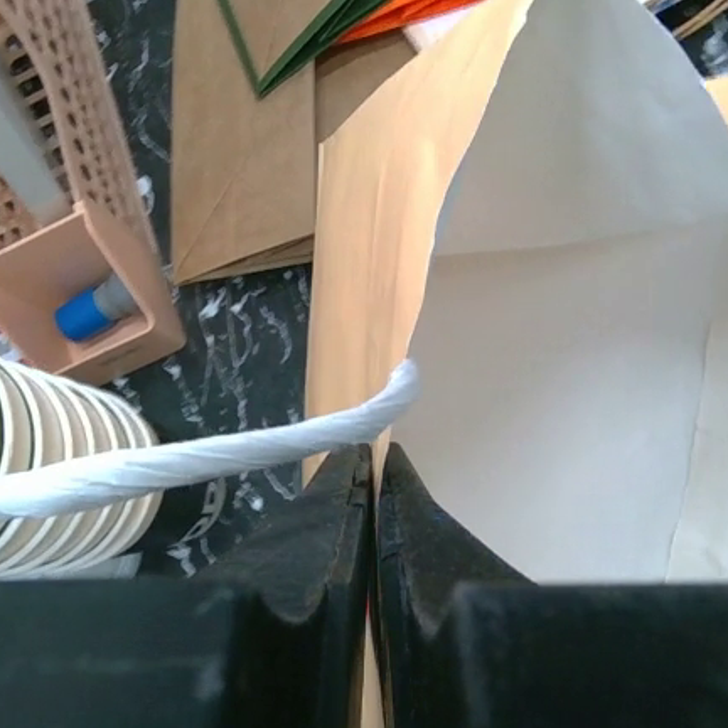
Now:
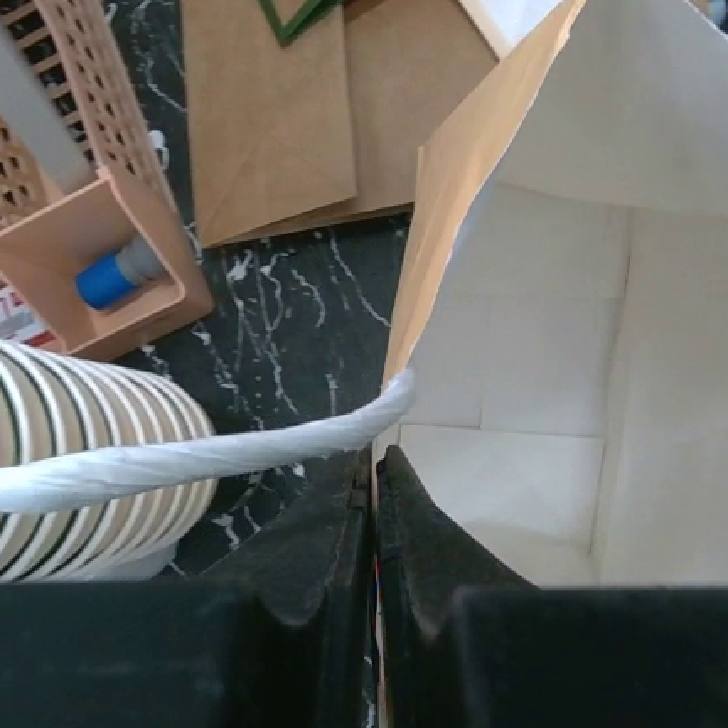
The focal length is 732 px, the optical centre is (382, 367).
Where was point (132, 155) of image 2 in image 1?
[115, 198]
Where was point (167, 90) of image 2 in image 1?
[156, 142]
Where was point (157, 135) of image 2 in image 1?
[144, 183]
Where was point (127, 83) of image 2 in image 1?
[119, 135]
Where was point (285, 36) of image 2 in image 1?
[261, 89]
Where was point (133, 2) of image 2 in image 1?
[132, 64]
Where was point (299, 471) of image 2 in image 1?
[257, 502]
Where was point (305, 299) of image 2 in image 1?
[272, 336]
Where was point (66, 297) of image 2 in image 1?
[45, 329]
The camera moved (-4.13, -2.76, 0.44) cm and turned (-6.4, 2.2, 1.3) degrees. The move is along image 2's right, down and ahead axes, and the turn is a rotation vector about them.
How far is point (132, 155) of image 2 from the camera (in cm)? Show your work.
Match in image 1: (115, 198)
Lens distortion: small
Without the rotation = (115, 198) rotated by (6.4, -2.2, -1.3) degrees = (68, 113)
Shift in x = 68 - 132 = -64 px
Pixels from centre = 68 - 382 = -314 px
Depth = (focal length · move right - pixels from centre · move ahead) / shift = (732 · (-4.13) - (-314) · 0.44) / (-64) = (-3023.16 - (-138.16)) / (-64) = -2885 / (-64) = 45.1 cm
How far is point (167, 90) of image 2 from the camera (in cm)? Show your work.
Match in image 1: (156, 142)
Lens distortion: small
Without the rotation = (156, 142) rotated by (6.4, -2.2, -1.3) degrees = (108, 51)
Shift in x = 108 - 167 = -59 px
Pixels from centre = 108 - 382 = -274 px
Depth = (focal length · move right - pixels from centre · move ahead) / shift = (732 · (-4.13) - (-274) · 0.44) / (-59) = (-3023.16 - (-120.56)) / (-59) = -2902.6 / (-59) = 49.2 cm
